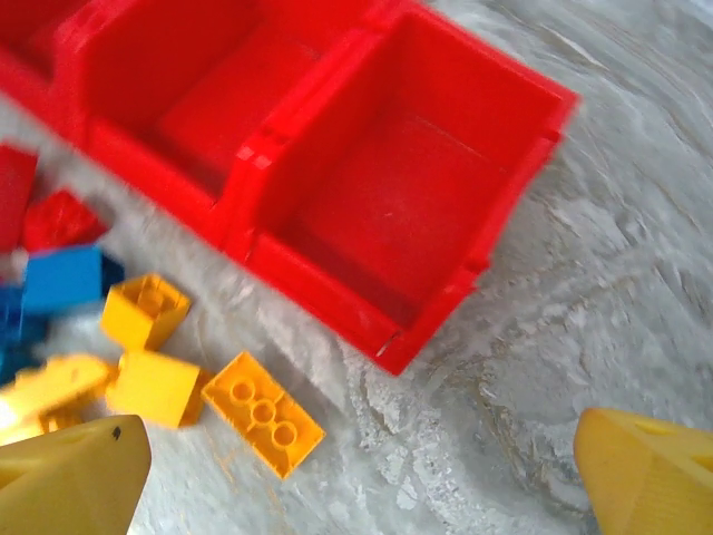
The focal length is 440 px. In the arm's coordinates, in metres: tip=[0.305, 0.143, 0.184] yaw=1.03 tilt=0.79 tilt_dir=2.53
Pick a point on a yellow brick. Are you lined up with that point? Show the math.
Yellow brick: at (145, 309)
Going straight down, the gripper lands at: (341, 428)
Error right in the picture ≈ -0.110 m
Error up in the picture ≈ 0.063 m
Picture right, in the arm's axes = (cos(yaw), sin(yaw)) = (cos(1.03), sin(1.03)) = (0.515, 0.857)
Picture up, in the arm's axes = (-sin(yaw), cos(yaw)) = (-0.857, 0.515)
Move = error right · picture right + error up · picture up = -0.110 · (0.515, 0.857) + 0.063 · (-0.857, 0.515) = (-0.111, -0.062) m
New position = tip + move = (0.305, 0.143) + (-0.111, -0.062) = (0.194, 0.081) m
Length of the move = √((-0.111)² + (-0.062)²) = 0.127 m
Lined up (within 0.02 m)? 0.127 ≥ 0.02, so no
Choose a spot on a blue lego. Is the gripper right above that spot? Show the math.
Blue lego: at (65, 279)
Going straight down, the gripper lands at: (341, 428)
Error right in the picture ≈ -0.152 m
Error up in the picture ≈ 0.078 m
Picture right, in the arm's axes = (cos(yaw), sin(yaw)) = (cos(1.03), sin(1.03)) = (0.515, 0.857)
Picture up, in the arm's axes = (-sin(yaw), cos(yaw)) = (-0.857, 0.515)
Move = error right · picture right + error up · picture up = -0.152 · (0.515, 0.857) + 0.078 · (-0.857, 0.515) = (-0.145, -0.090) m
New position = tip + move = (0.305, 0.143) + (-0.145, -0.090) = (0.160, 0.053) m
Length of the move = √((-0.145)² + (-0.090)²) = 0.171 m
Lined up (within 0.02 m)? 0.171 ≥ 0.02, so no
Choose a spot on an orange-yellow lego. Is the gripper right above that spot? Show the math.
Orange-yellow lego: at (246, 396)
Going straight down, the gripper lands at: (341, 428)
Error right in the picture ≈ -0.051 m
Error up in the picture ≈ 0.017 m
Picture right, in the arm's axes = (cos(yaw), sin(yaw)) = (cos(1.03), sin(1.03)) = (0.515, 0.857)
Picture up, in the arm's axes = (-sin(yaw), cos(yaw)) = (-0.857, 0.515)
Move = error right · picture right + error up · picture up = -0.051 · (0.515, 0.857) + 0.017 · (-0.857, 0.515) = (-0.041, -0.035) m
New position = tip + move = (0.305, 0.143) + (-0.041, -0.035) = (0.264, 0.108) m
Length of the move = √((-0.041)² + (-0.035)²) = 0.054 m
Lined up (within 0.02 m)? 0.054 ≥ 0.02, so no
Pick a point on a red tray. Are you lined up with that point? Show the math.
Red tray: at (350, 145)
Going straight down, the gripper lands at: (341, 428)
Error right in the picture ≈ 0.006 m
Error up in the picture ≈ 0.184 m
Picture right, in the arm's axes = (cos(yaw), sin(yaw)) = (cos(1.03), sin(1.03)) = (0.515, 0.857)
Picture up, in the arm's axes = (-sin(yaw), cos(yaw)) = (-0.857, 0.515)
Move = error right · picture right + error up · picture up = 0.006 · (0.515, 0.857) + 0.184 · (-0.857, 0.515) = (-0.155, 0.100) m
New position = tip + move = (0.305, 0.143) + (-0.155, 0.100) = (0.150, 0.243) m
Length of the move = √((-0.155)² + 0.100²) = 0.184 m
Lined up (within 0.02 m)? 0.184 ≥ 0.02, so no
